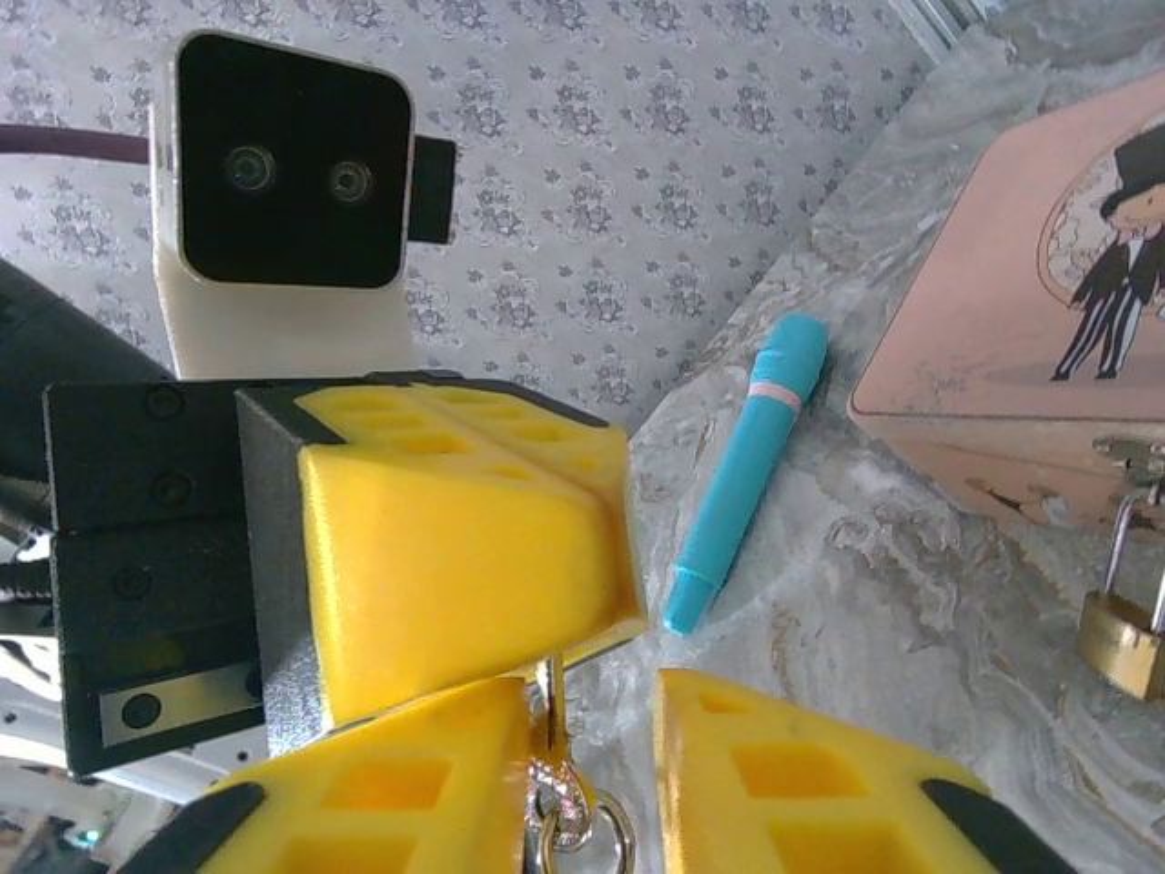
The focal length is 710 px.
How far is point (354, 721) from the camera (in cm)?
8.3
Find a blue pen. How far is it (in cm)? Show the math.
Position in the image: (738, 474)
Opposite edges: (666, 629), (811, 317)
Size in the image = sqrt((811 - 666)^2 + (629 - 317)^2) = 344 px
Real size: about 23.7 cm
Distance from the camera = focal length * real size / size in the image = 710 * 23.7 / 344 = 48.9 cm
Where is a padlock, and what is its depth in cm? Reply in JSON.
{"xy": [1124, 638], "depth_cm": 24.1}
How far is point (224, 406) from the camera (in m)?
0.128
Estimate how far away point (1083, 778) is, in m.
0.247
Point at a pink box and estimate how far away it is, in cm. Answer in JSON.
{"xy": [1020, 346], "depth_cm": 26.8}
